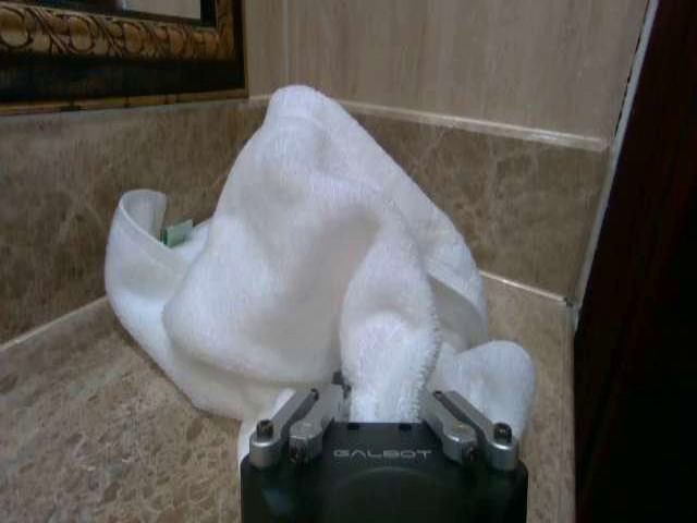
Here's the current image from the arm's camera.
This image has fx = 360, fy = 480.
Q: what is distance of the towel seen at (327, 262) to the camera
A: The distance from the camera to the towel seen at (327, 262) is 0.189 m.
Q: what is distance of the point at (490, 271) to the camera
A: The distance from the camera to the point at (490, 271) is 0.377 m.
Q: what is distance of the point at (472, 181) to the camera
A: The distance from the camera to the point at (472, 181) is 0.367 m.
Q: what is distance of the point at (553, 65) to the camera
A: The distance from the camera to the point at (553, 65) is 0.325 m.
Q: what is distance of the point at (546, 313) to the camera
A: The distance from the camera to the point at (546, 313) is 0.338 m.
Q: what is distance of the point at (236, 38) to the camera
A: The distance from the camera to the point at (236, 38) is 0.366 m.
